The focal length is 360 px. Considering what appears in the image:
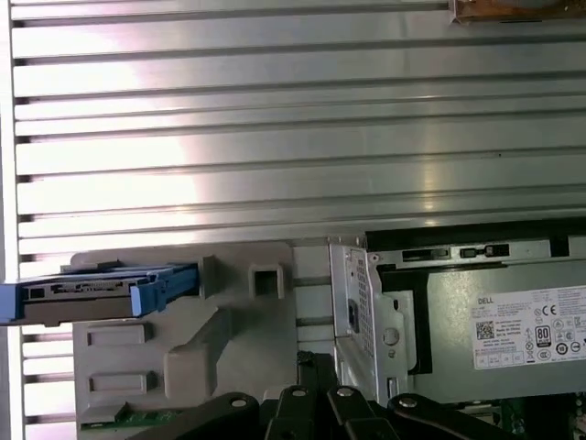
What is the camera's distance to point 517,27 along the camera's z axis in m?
0.375

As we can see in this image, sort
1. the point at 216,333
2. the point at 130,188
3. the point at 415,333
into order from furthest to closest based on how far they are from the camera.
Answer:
the point at 130,188 > the point at 216,333 > the point at 415,333

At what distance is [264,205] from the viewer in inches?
14.34

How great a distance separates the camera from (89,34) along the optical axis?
365 millimetres

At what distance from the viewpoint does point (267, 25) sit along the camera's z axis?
1.210 feet

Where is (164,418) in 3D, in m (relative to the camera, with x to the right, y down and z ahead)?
(-0.119, 0.179, 0.331)

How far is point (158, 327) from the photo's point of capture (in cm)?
34.9

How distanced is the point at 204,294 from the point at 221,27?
268mm

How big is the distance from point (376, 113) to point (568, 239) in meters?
0.220

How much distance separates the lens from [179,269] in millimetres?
283

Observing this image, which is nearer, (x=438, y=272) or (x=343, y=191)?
(x=438, y=272)

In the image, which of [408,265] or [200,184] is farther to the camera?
[200,184]

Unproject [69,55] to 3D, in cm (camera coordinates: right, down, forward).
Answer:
(-22.9, -17.2, 36.5)

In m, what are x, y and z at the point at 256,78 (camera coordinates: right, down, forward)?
(-0.037, -0.148, 0.367)

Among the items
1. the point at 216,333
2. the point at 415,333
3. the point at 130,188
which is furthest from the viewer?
the point at 130,188

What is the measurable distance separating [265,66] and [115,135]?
0.167m

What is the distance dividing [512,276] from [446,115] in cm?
21.9

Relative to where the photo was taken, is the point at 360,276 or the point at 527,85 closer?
the point at 360,276

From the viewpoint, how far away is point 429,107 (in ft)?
1.218

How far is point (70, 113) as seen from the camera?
0.364m

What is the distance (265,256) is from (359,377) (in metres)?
0.148

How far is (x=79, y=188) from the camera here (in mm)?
361

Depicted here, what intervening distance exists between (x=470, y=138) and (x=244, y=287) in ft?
0.905
